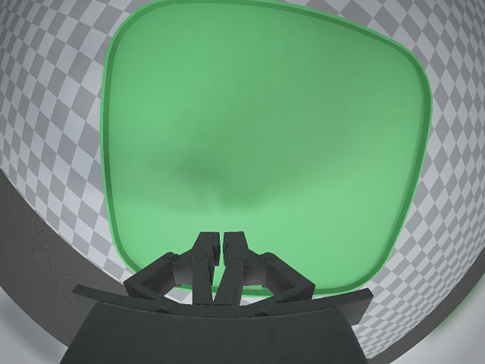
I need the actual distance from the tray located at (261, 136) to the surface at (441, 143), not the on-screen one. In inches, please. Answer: It comes to 7.3 in.
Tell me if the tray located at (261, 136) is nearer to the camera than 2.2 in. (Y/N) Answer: N.
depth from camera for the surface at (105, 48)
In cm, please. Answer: About 11.1 cm from the camera.
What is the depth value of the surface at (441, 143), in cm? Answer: I'd say 13.6 cm.
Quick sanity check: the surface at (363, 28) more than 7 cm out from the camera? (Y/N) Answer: Y.
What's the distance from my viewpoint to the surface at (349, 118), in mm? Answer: The depth is 129 mm.
